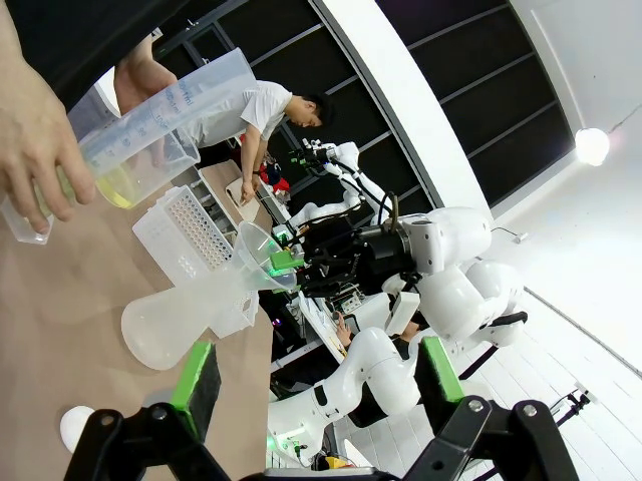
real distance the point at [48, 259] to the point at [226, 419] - 0.35 metres
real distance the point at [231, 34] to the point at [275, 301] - 3.53 metres
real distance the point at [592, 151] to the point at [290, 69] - 3.41 metres
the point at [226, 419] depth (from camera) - 0.51 metres
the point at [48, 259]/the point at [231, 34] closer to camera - the point at [48, 259]
